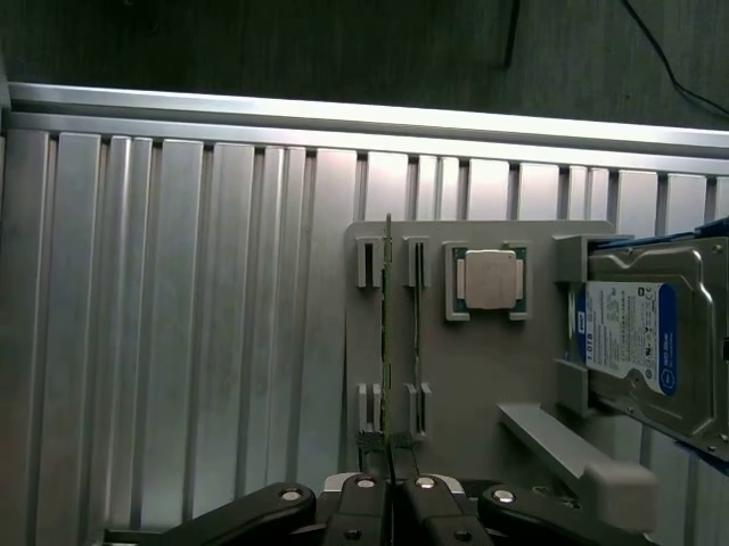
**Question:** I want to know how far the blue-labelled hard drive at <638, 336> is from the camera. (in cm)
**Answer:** That's 25 cm.

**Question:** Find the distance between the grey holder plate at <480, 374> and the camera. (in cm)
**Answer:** I'd estimate 34 cm.

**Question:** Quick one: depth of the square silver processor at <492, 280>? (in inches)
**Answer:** Roughly 13 in.

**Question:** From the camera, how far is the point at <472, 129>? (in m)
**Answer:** That's 0.35 m.

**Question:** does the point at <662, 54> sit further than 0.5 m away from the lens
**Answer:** Yes

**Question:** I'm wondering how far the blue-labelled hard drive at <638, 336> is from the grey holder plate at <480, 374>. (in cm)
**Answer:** That's roughly 12 cm.

